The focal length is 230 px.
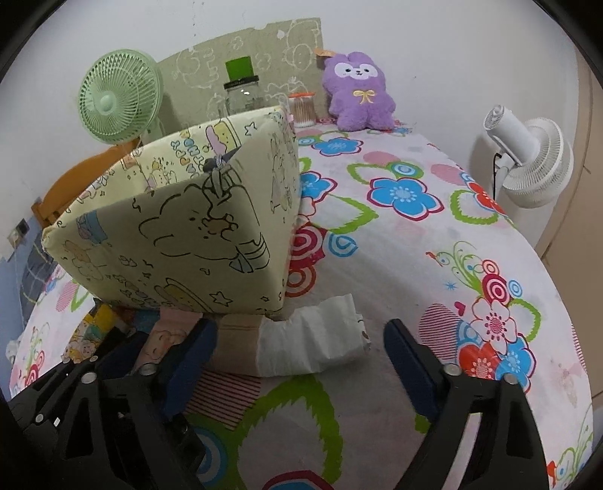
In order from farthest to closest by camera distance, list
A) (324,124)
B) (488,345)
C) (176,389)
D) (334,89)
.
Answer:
(324,124) > (334,89) > (488,345) > (176,389)

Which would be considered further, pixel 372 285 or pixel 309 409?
pixel 372 285

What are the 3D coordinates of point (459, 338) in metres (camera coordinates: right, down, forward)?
(0.096, 0.048, 0.109)

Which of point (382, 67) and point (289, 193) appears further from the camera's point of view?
point (382, 67)

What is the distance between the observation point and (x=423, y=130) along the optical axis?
0.499m

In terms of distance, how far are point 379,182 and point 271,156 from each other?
0.523ft

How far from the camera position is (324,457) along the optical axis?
3.18 inches

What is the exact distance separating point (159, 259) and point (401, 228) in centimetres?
17.8

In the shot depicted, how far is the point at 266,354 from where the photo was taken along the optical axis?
113 millimetres

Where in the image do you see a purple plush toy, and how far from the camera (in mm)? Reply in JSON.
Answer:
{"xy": [358, 94], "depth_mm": 351}

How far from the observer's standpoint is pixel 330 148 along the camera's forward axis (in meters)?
0.332

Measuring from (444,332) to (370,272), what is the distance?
6.6 centimetres

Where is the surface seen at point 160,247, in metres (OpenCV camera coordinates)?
(-0.068, -0.005, 0.099)

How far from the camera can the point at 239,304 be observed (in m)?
0.130

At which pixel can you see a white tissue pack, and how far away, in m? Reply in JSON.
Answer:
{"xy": [313, 339], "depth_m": 0.113}

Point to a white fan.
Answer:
(528, 158)

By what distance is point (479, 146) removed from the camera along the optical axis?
19.51 inches

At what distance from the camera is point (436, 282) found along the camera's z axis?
139 millimetres

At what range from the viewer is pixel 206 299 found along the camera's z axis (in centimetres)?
13.0

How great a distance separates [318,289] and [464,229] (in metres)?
0.145
